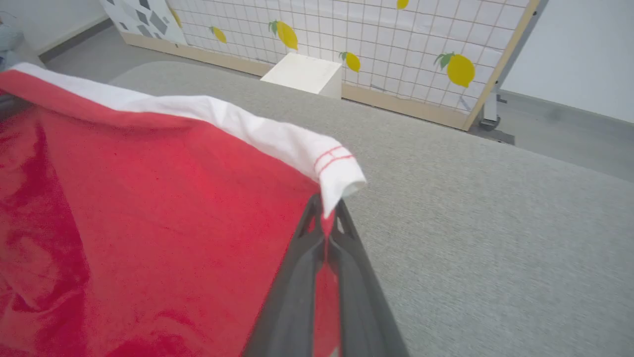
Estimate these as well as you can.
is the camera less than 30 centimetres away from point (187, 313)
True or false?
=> True.
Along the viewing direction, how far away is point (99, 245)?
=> 18.5 centimetres.
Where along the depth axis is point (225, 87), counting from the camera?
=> Estimated at 42.2 centimetres.
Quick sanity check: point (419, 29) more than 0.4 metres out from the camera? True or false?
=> True.
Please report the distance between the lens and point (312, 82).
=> Looks like 79.3 centimetres.
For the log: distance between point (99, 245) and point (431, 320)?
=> Roughly 27.0 centimetres in a straight line.
